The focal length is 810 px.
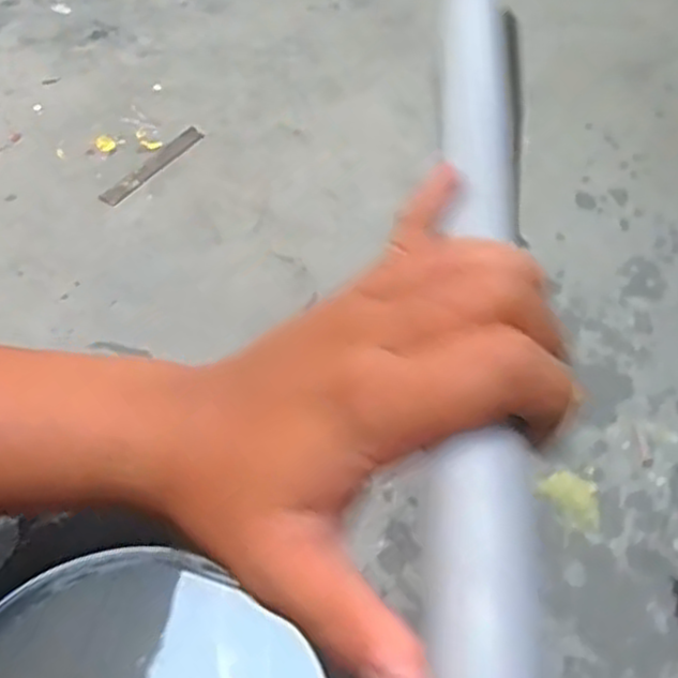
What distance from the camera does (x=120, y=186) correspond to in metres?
1.028

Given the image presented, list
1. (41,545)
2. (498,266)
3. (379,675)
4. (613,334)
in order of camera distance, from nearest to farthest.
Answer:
(379,675)
(498,266)
(41,545)
(613,334)

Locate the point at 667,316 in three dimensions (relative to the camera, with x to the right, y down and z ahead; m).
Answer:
(0.348, -0.028, 0.921)

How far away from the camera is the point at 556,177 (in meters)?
1.055

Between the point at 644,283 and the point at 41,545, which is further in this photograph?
the point at 644,283

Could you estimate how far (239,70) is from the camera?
116.6cm

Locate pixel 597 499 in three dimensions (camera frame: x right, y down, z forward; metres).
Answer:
(0.227, 0.141, 0.777)

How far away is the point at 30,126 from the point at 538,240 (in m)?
0.710

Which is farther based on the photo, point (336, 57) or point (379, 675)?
point (336, 57)

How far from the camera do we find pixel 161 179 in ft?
3.414

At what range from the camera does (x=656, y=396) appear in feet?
2.795

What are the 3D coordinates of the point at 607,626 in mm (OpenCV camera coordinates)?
(212, 228, 708)

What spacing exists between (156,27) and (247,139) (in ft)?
1.128

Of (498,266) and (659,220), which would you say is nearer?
(498,266)

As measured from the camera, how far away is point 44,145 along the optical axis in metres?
1.068

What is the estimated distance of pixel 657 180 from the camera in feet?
3.435

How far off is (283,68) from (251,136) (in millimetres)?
150

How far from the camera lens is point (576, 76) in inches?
46.53

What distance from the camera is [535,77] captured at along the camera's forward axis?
1172 millimetres

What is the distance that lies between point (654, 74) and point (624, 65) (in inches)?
1.65

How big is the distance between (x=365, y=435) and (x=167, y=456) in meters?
0.071

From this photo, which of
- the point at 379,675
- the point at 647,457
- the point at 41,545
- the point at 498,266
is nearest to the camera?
the point at 379,675
